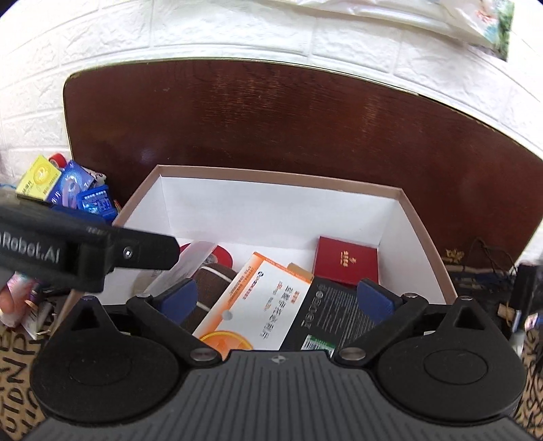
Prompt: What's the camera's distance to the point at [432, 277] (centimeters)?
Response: ~20.9 centimeters

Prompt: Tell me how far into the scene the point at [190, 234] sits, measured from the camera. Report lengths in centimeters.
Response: ~34.3 centimeters

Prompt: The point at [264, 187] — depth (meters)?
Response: ~0.298 meters

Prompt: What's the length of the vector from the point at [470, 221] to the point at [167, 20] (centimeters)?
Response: ~51.9 centimeters

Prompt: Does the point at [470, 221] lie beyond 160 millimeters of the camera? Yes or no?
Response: yes

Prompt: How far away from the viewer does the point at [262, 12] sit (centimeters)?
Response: ~21.9 centimeters

